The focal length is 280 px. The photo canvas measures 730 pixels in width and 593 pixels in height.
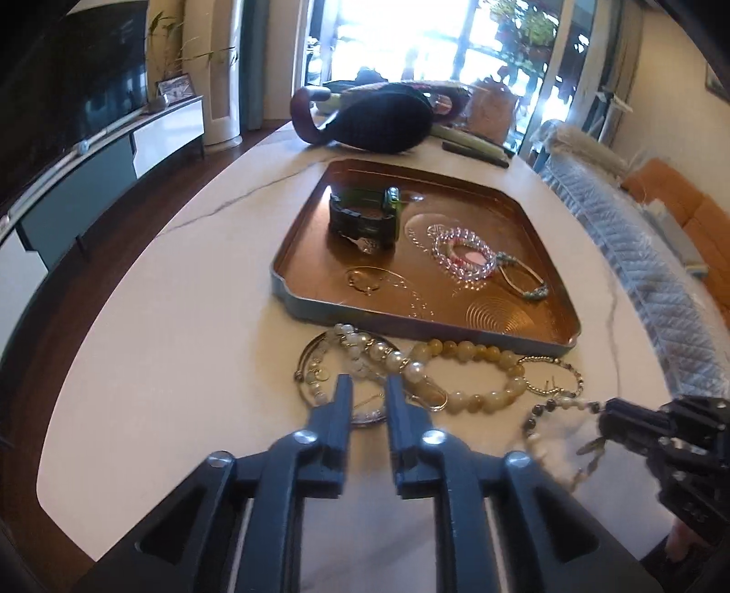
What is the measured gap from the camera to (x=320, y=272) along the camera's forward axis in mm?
208

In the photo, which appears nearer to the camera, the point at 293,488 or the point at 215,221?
the point at 293,488

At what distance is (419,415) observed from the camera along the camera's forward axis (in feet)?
0.302

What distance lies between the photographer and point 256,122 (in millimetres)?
1614

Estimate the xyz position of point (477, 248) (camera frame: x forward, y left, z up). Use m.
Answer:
(0.248, -0.105, 0.057)

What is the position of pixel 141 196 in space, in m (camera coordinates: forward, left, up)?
(0.944, 1.080, 0.541)

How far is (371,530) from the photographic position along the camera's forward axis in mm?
104

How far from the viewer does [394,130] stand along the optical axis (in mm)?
352

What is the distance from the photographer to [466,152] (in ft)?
1.563

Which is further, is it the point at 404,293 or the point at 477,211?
the point at 477,211

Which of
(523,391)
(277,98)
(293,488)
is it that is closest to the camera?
(293,488)

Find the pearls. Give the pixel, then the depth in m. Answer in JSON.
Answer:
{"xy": [365, 349], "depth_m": 0.165}

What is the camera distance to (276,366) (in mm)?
156

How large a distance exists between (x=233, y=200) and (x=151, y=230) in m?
0.933

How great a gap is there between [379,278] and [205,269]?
140 millimetres

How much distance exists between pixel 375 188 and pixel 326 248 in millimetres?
132

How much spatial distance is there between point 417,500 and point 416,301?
5.26 inches

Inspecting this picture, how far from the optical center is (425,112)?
33.0 cm
